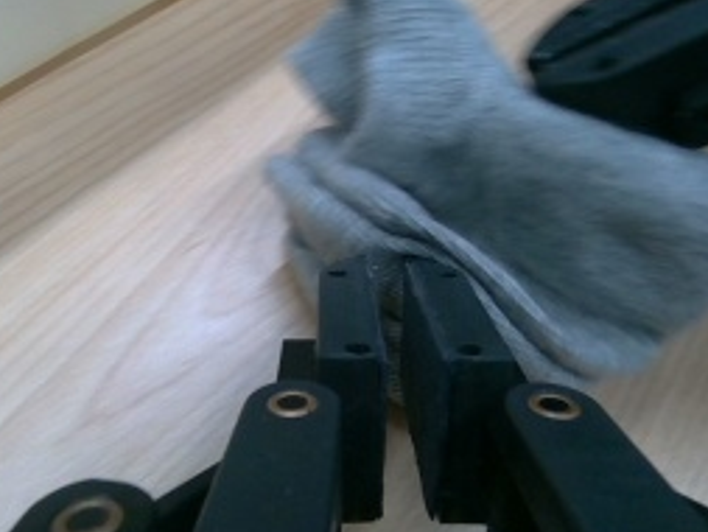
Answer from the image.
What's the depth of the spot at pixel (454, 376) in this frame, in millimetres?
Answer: 70 mm
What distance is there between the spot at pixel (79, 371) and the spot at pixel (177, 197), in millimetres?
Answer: 47 mm
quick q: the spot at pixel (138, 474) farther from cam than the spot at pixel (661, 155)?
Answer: yes
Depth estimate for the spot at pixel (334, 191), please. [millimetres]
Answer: 100 mm
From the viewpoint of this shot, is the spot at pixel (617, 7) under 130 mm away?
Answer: yes
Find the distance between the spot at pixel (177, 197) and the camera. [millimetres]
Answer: 143 mm
